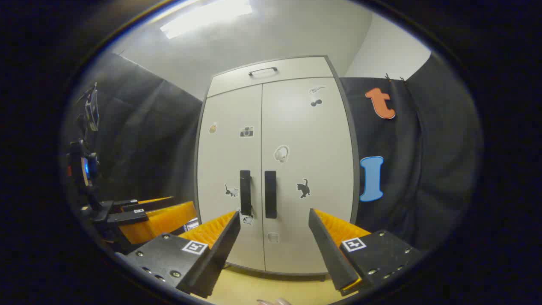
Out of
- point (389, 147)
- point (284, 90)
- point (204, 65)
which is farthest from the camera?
point (204, 65)

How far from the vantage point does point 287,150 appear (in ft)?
1.210

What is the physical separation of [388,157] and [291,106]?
0.724 meters

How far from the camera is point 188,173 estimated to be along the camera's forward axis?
0.830 metres

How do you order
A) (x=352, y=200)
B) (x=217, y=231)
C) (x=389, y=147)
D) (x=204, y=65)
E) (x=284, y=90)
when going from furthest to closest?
(x=204, y=65)
(x=389, y=147)
(x=284, y=90)
(x=352, y=200)
(x=217, y=231)

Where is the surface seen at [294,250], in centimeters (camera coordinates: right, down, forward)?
(7.1, 34.2, 31.5)

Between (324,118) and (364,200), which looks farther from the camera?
(364,200)

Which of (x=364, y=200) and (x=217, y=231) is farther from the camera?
(x=364, y=200)

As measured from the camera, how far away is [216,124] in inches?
17.77

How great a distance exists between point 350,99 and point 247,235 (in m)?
1.048

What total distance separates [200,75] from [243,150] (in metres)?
2.058

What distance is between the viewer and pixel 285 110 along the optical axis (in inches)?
15.45

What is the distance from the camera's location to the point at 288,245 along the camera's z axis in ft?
1.061

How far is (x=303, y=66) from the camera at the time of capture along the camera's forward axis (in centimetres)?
40.9

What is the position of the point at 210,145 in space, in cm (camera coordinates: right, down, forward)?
(-20.9, -2.8, 44.1)

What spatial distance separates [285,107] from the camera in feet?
1.293

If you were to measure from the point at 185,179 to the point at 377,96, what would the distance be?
1.486m

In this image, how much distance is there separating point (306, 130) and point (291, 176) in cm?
14.7

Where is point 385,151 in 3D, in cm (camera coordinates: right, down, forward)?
(70.7, -1.4, 62.7)

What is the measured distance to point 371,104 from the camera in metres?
0.686

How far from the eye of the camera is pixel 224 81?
49.8 centimetres

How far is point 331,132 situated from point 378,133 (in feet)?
1.993
